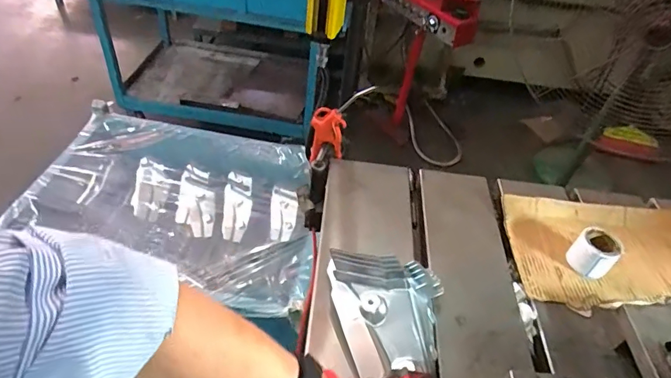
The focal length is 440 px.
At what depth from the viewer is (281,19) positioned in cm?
202.7

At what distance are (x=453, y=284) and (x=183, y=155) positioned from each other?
1.32 meters

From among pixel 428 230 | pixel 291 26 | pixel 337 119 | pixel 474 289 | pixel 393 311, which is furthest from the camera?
pixel 291 26

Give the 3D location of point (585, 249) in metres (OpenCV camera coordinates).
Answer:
(0.376, 0.091, 0.662)

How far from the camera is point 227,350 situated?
358mm

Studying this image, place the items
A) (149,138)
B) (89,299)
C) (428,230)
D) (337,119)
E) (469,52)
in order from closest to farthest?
1. (89,299)
2. (428,230)
3. (337,119)
4. (149,138)
5. (469,52)

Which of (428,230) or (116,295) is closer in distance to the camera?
(116,295)

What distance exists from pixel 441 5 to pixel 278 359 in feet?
6.71

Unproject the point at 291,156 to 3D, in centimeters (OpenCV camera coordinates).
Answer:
(-17.1, -12.5, 170.3)

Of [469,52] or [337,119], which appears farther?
[469,52]

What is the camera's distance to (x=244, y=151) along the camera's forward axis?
5.618 feet

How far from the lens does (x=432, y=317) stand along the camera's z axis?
0.60 m

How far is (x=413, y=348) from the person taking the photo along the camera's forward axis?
55.0 cm

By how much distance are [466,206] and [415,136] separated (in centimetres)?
190.2

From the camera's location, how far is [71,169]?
154.8cm

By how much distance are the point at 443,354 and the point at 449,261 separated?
165mm

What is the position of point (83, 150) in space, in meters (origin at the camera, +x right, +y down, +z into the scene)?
(-0.944, -0.146, 1.653)

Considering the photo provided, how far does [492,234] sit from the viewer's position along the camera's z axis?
29.35 inches

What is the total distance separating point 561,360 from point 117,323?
56.0 cm

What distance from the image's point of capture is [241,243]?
1.53 m

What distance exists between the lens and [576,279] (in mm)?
678

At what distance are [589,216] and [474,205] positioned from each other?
0.20 metres

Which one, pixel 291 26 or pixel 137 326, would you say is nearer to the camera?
pixel 137 326
